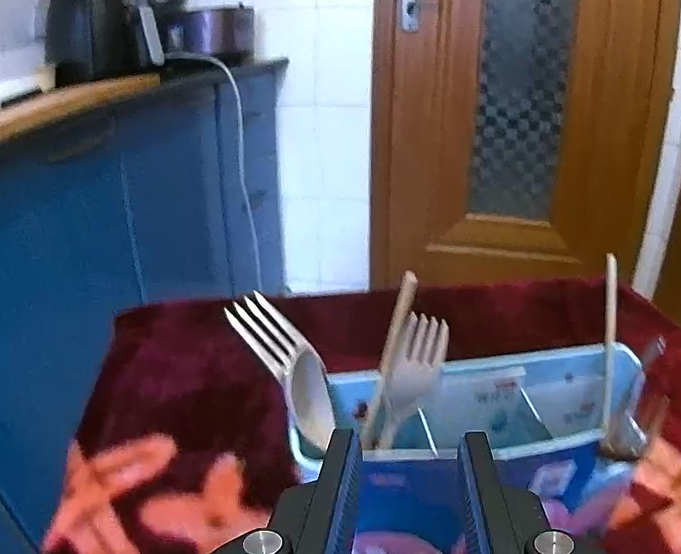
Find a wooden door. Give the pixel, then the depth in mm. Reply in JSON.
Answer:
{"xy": [526, 34], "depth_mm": 1244}

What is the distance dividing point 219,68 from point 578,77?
3.129 ft

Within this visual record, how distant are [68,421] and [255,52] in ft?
3.839

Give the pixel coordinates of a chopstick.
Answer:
[611,326]

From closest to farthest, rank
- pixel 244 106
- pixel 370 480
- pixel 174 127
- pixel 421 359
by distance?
pixel 370 480
pixel 421 359
pixel 174 127
pixel 244 106

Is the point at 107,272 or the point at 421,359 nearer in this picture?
the point at 421,359

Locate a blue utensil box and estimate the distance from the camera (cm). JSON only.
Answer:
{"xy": [493, 401], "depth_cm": 27.1}

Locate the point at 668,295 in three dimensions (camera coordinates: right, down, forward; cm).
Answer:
(91.6, 4.0, 123.8)

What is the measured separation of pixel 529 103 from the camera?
1.333m

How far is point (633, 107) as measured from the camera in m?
1.248

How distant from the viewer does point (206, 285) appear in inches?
47.55

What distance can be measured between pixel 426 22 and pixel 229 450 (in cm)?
128.2

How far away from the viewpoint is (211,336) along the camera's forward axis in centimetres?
48.1

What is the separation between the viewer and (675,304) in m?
1.175

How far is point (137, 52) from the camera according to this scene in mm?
1012

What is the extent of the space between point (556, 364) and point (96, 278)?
750 mm

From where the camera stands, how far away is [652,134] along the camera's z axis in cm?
126.2

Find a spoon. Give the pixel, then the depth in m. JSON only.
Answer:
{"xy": [311, 396], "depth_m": 0.235}

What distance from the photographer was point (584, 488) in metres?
0.225

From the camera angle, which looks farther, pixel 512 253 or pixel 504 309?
pixel 512 253

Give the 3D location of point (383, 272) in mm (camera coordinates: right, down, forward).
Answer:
(137, -16, 1656)
